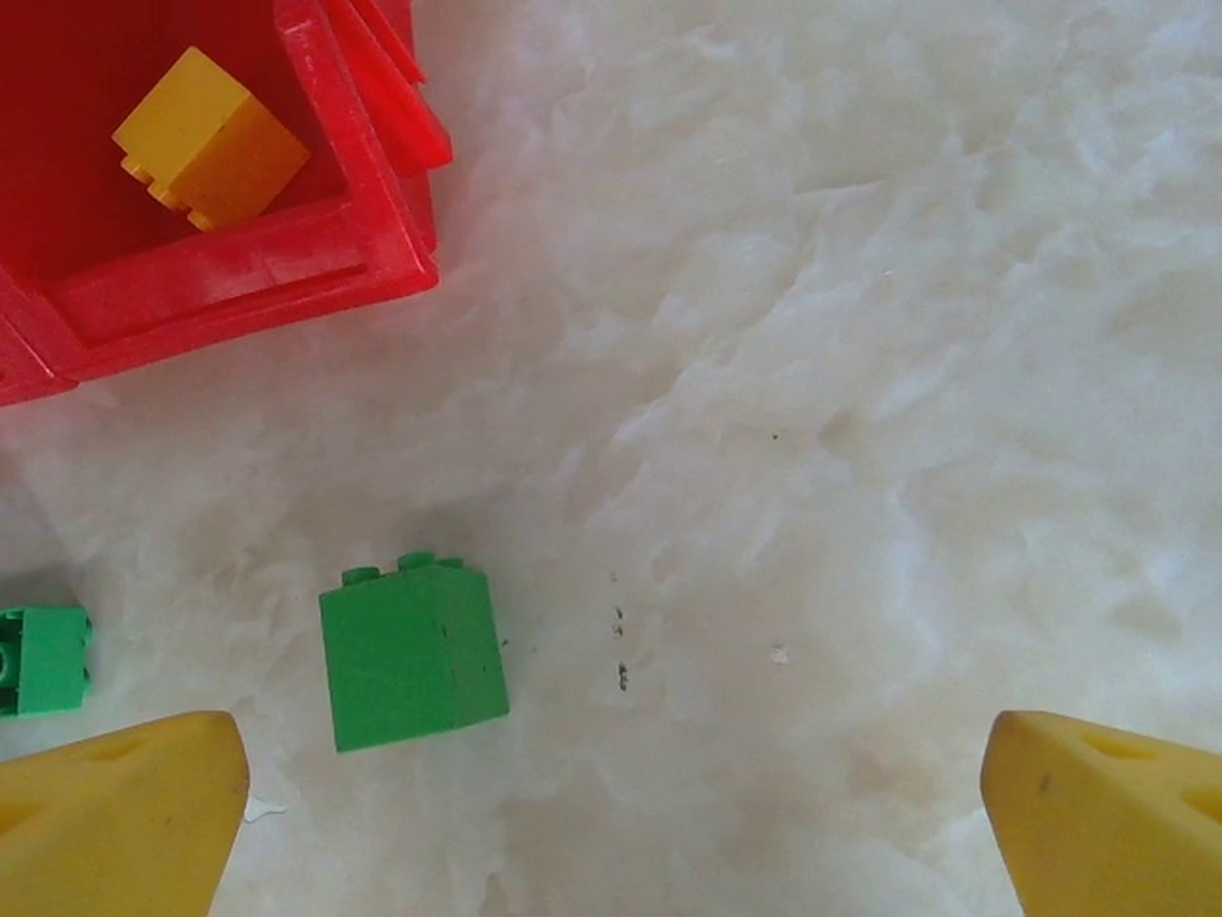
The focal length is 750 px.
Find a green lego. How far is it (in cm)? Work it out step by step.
Location: (409, 635)
Opposite edges: (327, 662), (494, 631)
Size in the image = √((494 − 327)² + (662 − 631)²) = 170 px
Physical size ≈ 4.2 cm
Distance from the camera = focal length × physical size / size in the image = 750 × 4.2 / 170 = 18.5 cm
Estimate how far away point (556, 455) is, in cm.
21.0
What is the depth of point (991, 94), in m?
0.200
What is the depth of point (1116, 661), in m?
0.167
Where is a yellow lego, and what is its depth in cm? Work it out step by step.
Location: (201, 142)
Opposite edges: (161, 201), (255, 97)
Size in the image = √((255 − 161)² + (201 − 97)²) = 140 px
Physical size ≈ 4.2 cm
Distance from the camera = focal length × physical size / size in the image = 750 × 4.2 / 140 = 22.5 cm
